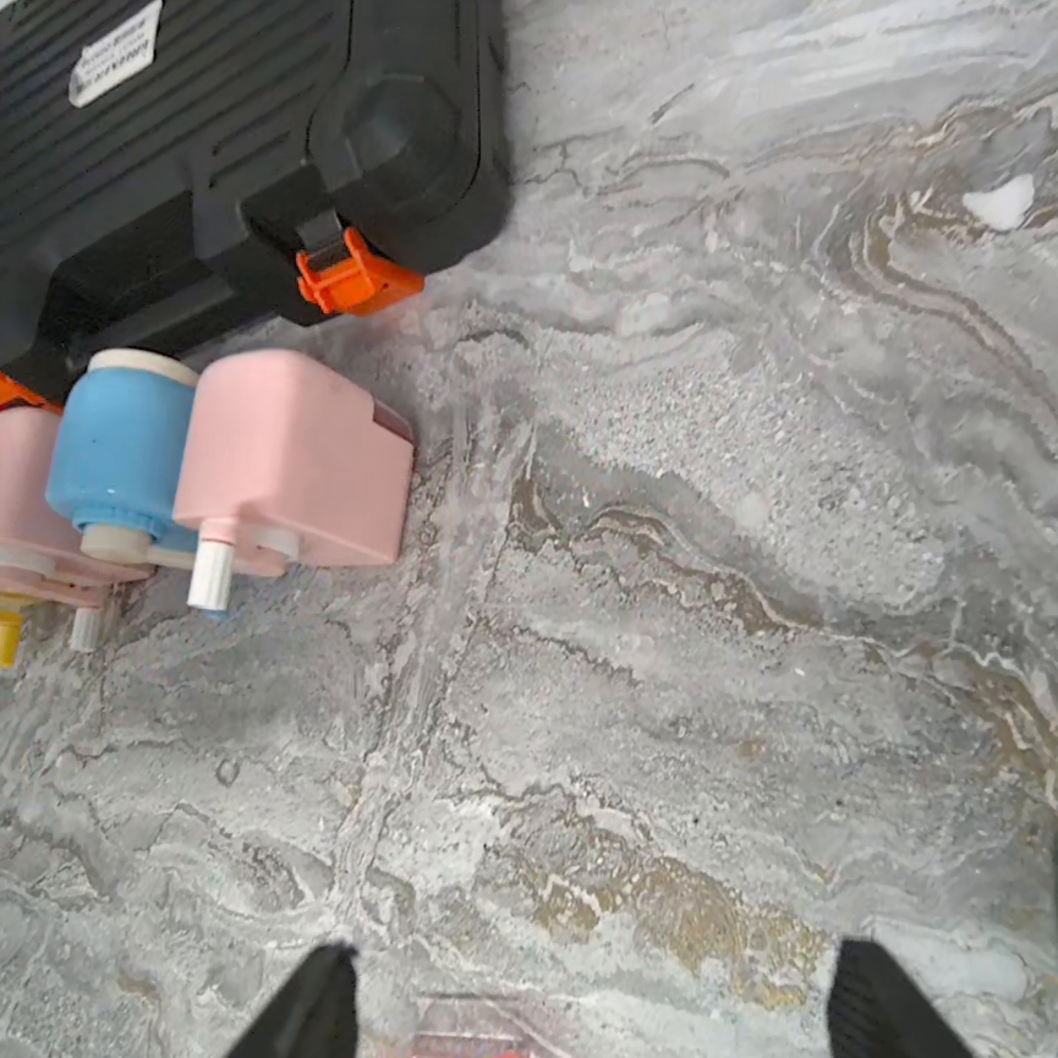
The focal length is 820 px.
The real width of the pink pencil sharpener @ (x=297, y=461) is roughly 8.5cm.
